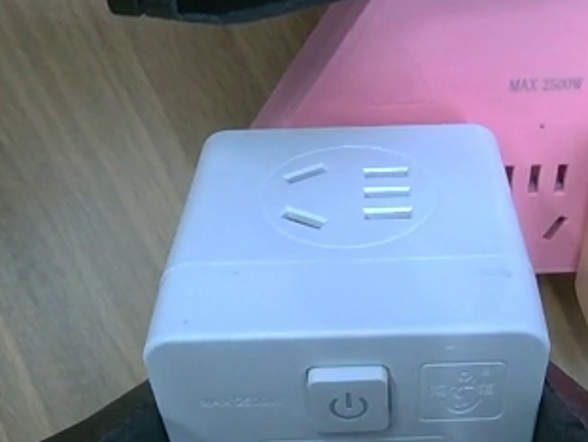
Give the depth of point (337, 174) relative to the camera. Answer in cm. Estimated at 12.9 cm.
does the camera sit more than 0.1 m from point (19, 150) yes
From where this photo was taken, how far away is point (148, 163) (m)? About 0.220 m from the camera.
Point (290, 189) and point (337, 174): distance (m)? Around 0.009 m, point to point.
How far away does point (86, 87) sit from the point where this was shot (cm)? It's roughly 22.3 cm from the lens.
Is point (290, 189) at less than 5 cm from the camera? no
